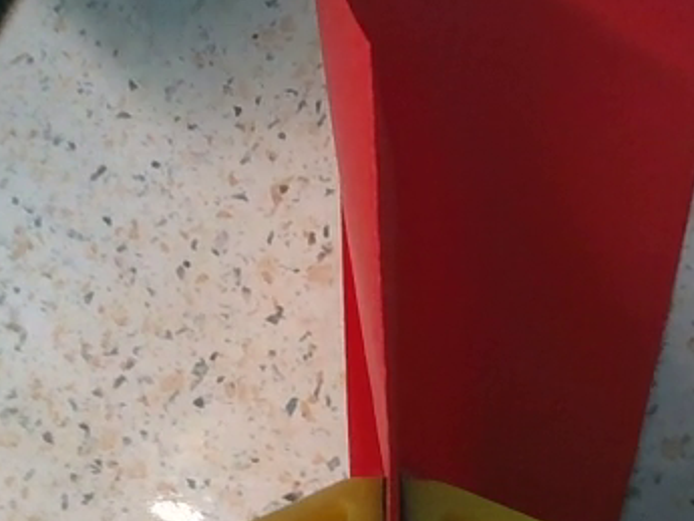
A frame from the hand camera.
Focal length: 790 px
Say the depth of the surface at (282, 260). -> 151 millimetres
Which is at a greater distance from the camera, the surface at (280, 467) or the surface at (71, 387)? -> The surface at (71, 387)
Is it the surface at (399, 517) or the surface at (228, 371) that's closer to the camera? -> The surface at (399, 517)
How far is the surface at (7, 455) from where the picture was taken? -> 162 millimetres
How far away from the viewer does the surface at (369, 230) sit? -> 113 millimetres
